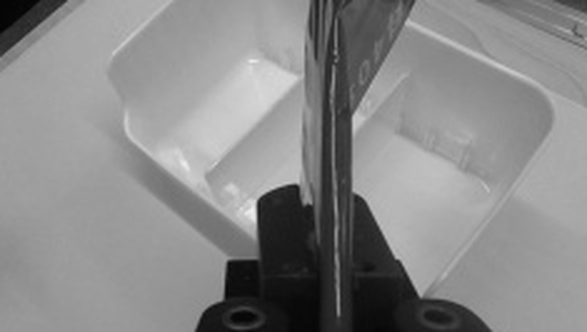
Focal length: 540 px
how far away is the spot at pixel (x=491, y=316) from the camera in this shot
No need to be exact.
about 32 centimetres

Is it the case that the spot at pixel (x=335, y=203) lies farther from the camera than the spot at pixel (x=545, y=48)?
no

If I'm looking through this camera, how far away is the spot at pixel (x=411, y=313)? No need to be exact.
about 7 centimetres

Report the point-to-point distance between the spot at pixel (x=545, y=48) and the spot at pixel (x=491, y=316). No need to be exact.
about 22 centimetres

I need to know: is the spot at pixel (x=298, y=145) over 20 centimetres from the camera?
yes

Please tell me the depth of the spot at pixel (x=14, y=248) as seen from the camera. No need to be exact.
about 38 centimetres

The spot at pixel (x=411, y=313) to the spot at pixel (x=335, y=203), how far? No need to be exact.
about 2 centimetres

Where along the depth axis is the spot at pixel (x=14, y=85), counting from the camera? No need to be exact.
about 46 centimetres

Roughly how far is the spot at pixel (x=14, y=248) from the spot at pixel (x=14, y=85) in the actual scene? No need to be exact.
about 16 centimetres

